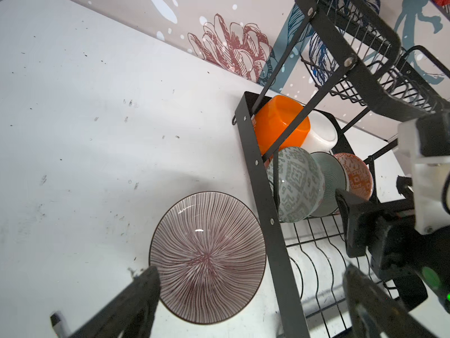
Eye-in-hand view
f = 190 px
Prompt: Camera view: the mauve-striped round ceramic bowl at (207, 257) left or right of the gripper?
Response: left

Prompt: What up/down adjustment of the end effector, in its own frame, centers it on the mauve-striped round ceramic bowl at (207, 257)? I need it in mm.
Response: down: 104 mm

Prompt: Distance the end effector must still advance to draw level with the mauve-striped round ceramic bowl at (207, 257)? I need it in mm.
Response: roughly 95 mm

